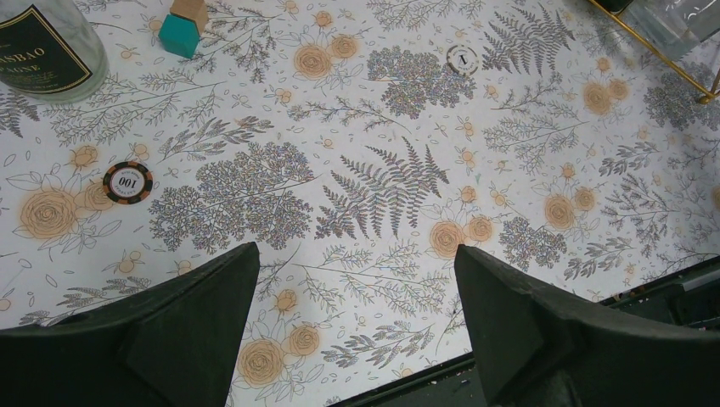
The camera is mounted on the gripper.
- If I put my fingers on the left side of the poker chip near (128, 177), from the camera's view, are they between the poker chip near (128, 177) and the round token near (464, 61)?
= no
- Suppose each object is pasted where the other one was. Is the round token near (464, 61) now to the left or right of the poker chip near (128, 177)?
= left
